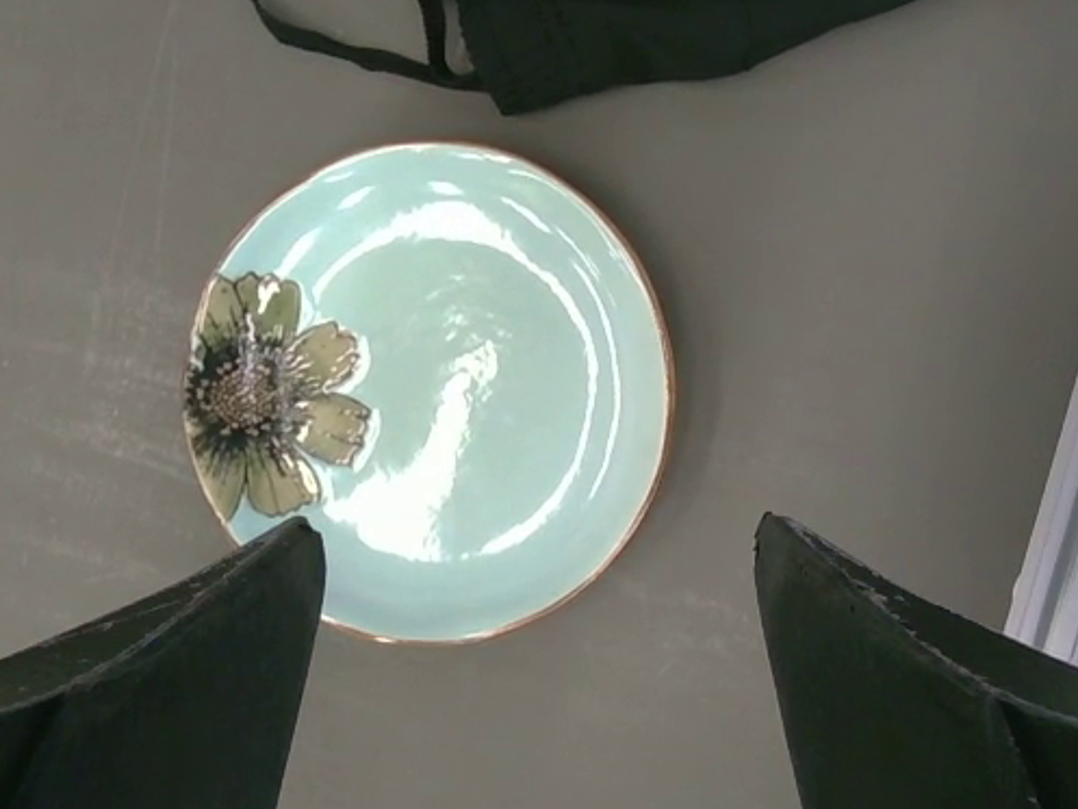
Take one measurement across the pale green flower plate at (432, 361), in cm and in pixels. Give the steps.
Actual size ≈ 19.5 cm
Edge pixels: (248, 226), (617, 552)
Size in pixels = √((617 − 248)² + (552 − 226)²) = 492 px
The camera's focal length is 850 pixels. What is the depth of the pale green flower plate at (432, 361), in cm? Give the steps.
Depth = focal length × actual size ÷ size in pixels = 850 × 19.5 ÷ 492 = 33.7 cm
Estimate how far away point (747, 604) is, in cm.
34.8
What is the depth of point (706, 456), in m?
0.346
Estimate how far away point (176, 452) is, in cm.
37.1
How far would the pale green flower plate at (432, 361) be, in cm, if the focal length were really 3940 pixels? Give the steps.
Depth = focal length × actual size ÷ size in pixels = 3940 × 19.5 ÷ 492 = 156.2 cm
